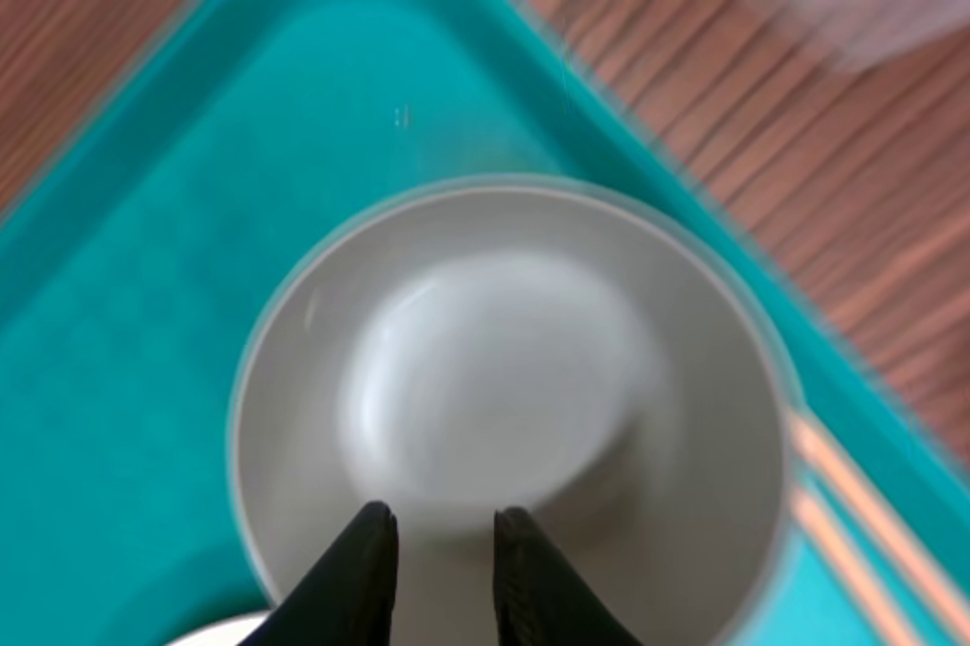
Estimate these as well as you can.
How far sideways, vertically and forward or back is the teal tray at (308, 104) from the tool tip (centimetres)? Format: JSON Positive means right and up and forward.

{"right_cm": -4.0, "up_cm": 5.5, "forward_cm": 11.1}

